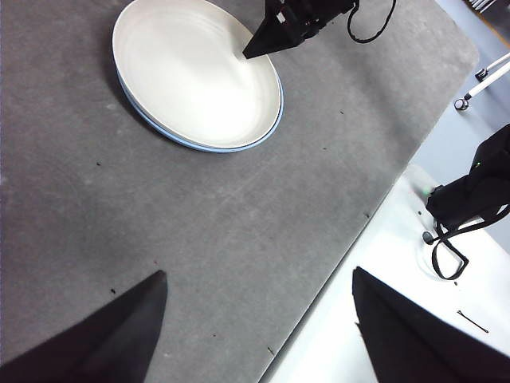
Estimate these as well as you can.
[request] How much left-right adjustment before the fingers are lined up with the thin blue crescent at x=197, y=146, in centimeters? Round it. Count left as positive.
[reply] +7
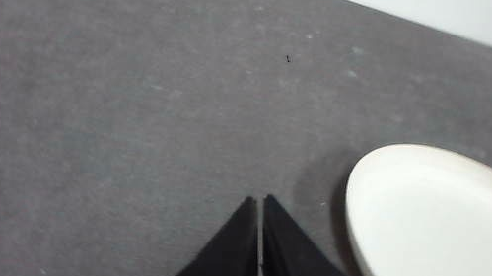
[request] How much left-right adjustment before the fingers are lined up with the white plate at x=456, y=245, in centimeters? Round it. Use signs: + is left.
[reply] -14
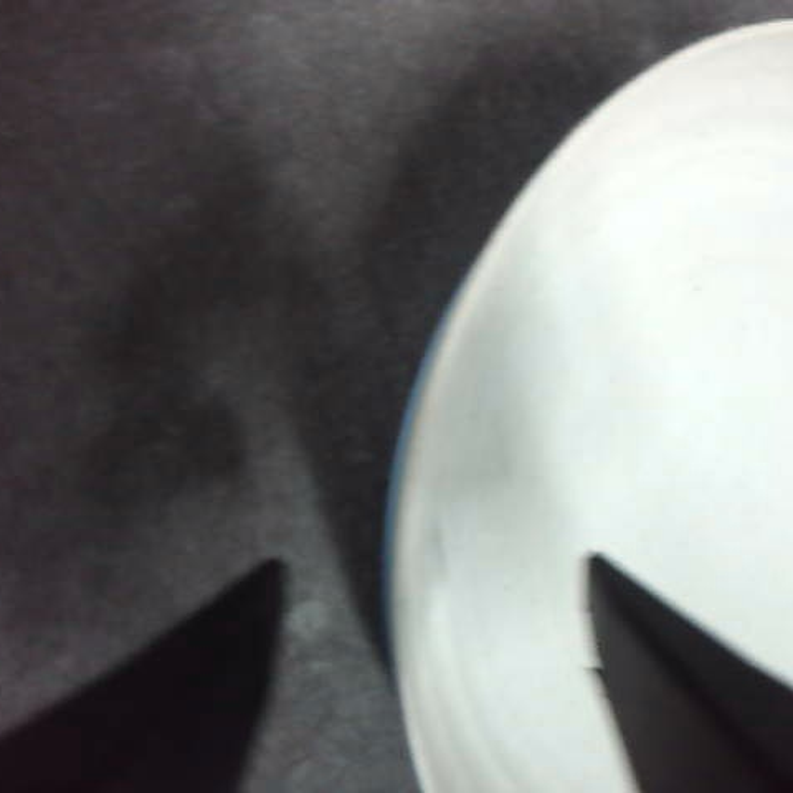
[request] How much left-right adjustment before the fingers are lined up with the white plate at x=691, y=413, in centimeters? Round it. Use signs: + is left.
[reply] -5
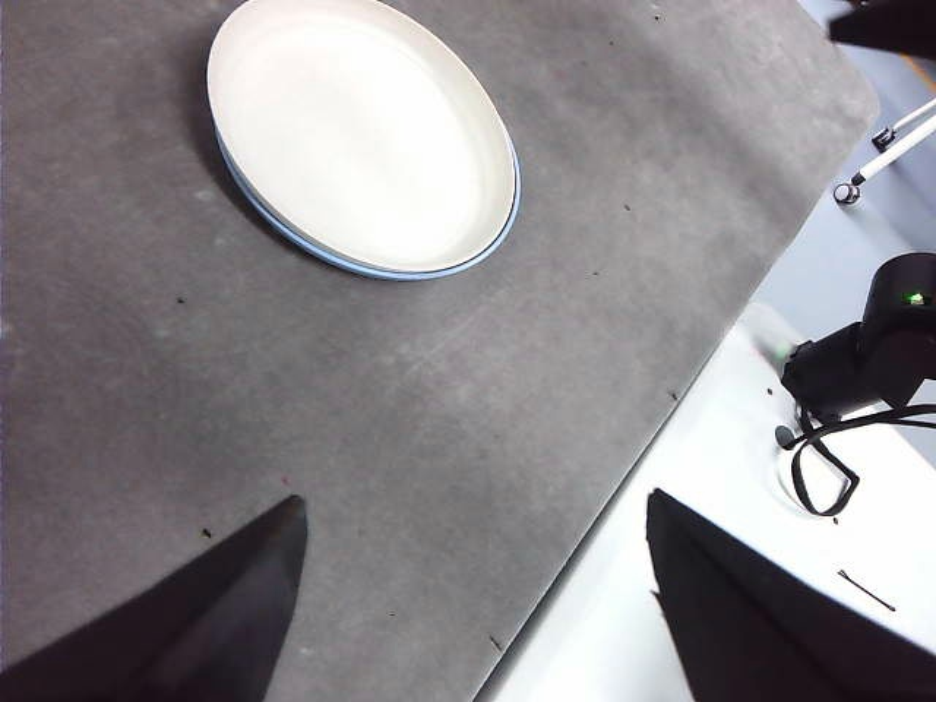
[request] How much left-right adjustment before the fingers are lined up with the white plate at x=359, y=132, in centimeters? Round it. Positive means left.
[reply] +8
